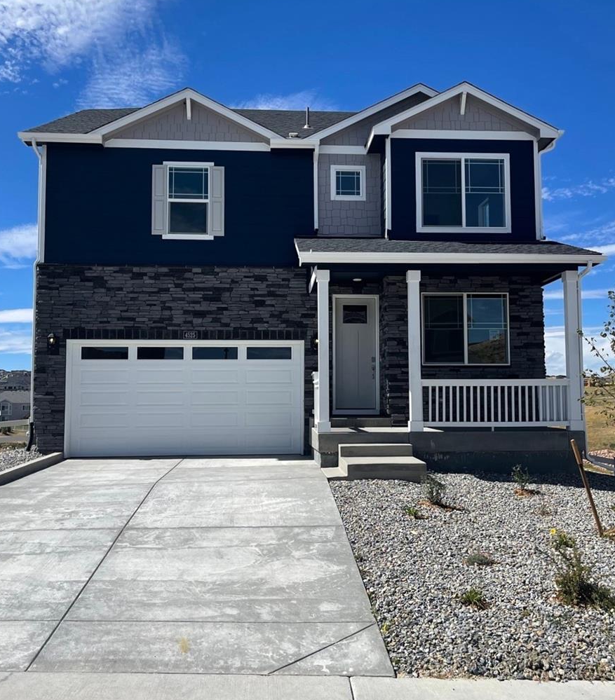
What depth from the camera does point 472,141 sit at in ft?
40.5

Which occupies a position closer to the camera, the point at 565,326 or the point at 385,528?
the point at 385,528

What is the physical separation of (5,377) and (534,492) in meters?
28.0

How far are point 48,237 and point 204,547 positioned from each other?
8.51m

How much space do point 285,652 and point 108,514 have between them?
407 centimetres

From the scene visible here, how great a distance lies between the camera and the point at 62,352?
12423 millimetres

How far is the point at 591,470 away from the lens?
11595mm

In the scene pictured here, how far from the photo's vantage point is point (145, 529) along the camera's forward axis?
7025 millimetres

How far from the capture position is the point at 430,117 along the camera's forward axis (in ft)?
40.6

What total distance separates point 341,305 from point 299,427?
8.53 feet

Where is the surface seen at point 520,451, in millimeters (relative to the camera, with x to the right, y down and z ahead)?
(3608, 1716, 10660)

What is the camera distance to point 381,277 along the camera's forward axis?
12.2 m

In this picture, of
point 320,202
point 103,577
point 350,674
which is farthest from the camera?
point 320,202

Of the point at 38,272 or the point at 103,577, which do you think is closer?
the point at 103,577

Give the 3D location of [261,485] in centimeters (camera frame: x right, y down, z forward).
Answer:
(-65, 193, 914)

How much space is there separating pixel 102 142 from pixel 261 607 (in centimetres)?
1047

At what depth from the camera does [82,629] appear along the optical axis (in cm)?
461

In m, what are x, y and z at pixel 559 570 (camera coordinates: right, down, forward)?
(2.08, 1.81, 5.23)

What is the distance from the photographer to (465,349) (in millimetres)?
12398

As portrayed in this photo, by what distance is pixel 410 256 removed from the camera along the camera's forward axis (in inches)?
420

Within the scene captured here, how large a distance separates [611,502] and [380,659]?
5.83 metres

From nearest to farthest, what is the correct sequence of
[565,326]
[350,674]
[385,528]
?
[350,674] < [385,528] < [565,326]

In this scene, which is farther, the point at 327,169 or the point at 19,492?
the point at 327,169
